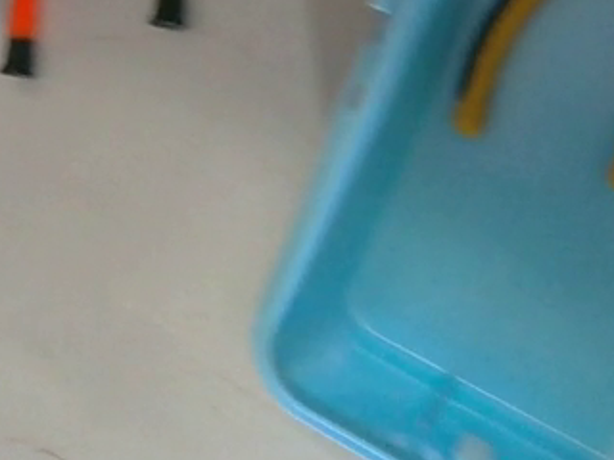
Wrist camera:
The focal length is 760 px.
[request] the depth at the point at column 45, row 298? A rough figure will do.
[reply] 344 millimetres
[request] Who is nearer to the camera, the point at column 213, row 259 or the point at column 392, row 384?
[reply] the point at column 392, row 384
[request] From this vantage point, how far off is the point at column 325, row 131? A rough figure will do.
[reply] 289 millimetres
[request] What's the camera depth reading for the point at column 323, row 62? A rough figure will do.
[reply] 287 millimetres
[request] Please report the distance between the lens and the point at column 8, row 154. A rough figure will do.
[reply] 343 millimetres
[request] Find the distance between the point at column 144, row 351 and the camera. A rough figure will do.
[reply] 329 millimetres
